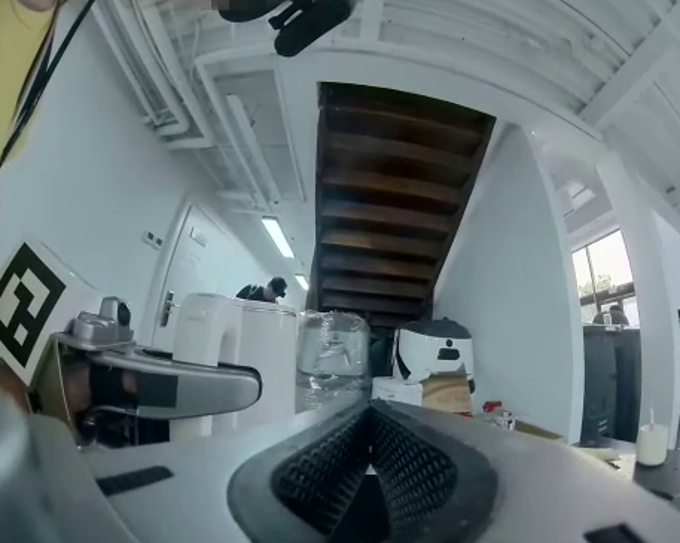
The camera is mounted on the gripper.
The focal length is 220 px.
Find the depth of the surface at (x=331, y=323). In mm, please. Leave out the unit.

1594

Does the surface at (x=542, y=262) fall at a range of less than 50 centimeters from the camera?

Nope

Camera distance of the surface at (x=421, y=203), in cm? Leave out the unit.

192.5

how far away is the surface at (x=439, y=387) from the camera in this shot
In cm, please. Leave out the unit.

108.4

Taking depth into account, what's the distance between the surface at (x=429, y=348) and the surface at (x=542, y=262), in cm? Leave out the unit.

89.4

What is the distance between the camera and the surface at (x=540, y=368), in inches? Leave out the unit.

32.6

